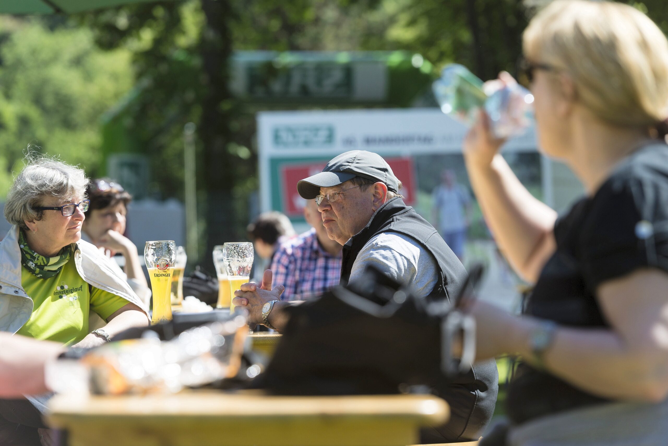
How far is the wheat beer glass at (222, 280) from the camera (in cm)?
693.4
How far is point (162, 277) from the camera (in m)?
5.723
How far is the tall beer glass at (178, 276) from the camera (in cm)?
639.8
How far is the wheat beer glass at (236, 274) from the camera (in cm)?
588.3
